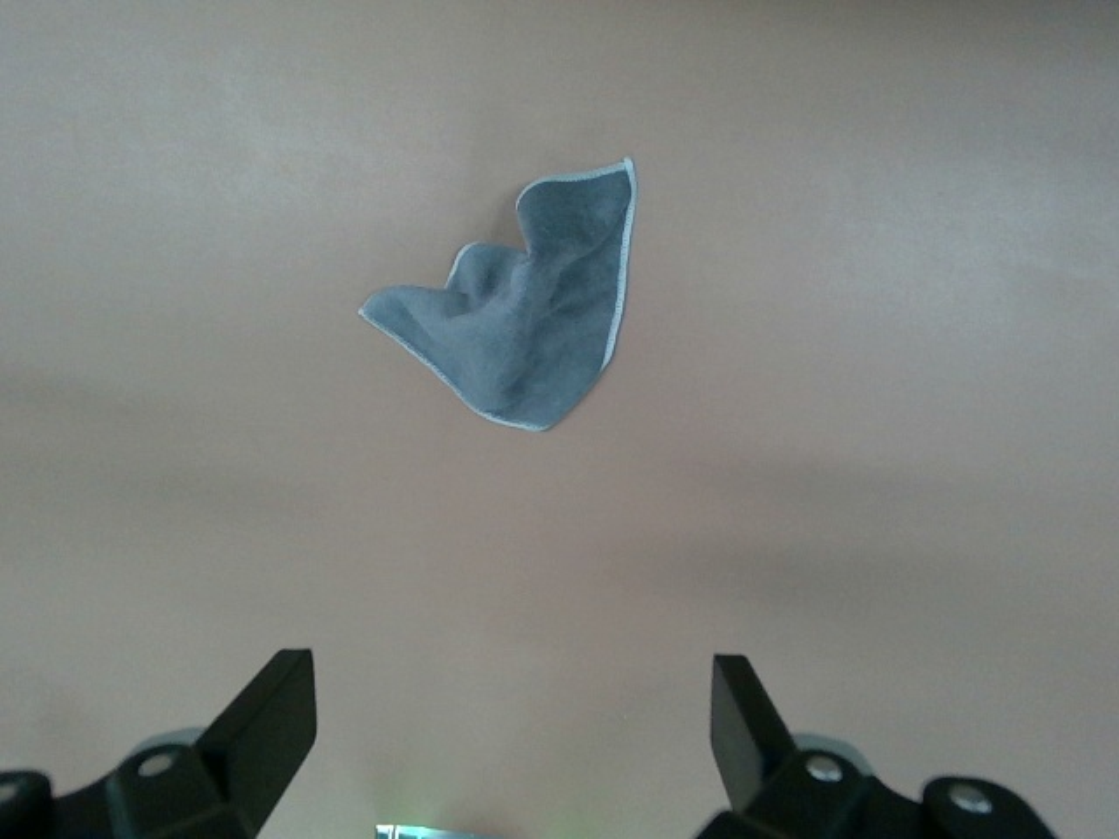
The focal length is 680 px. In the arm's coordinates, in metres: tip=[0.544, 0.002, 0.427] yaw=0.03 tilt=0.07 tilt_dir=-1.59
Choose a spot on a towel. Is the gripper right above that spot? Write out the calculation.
Towel: pixel (518, 332)
Going straight down, the gripper lands at: (547, 400)
Gap right in the image: about -0.022 m
Gap up in the image: about 0.060 m
Image right, in the arm's axes = (cos(yaw), sin(yaw)) = (cos(0.03), sin(0.03)) = (1.000, 0.030)
Image up, in the arm's axes = (-sin(yaw), cos(yaw)) = (-0.030, 1.000)
Move = gap right * image right + gap up * image up = -0.022 * (1.000, 0.030) + 0.060 * (-0.030, 1.000) = (-0.024, 0.059) m
New position = tip + move = (0.544, 0.002) + (-0.024, 0.059) = (0.520, 0.061) m
Distance to move = sqrt((-0.024)^2 + 0.059^2) = 0.064 m
Lined up (within 0.02 m)? 0.064 >= 0.02, so no
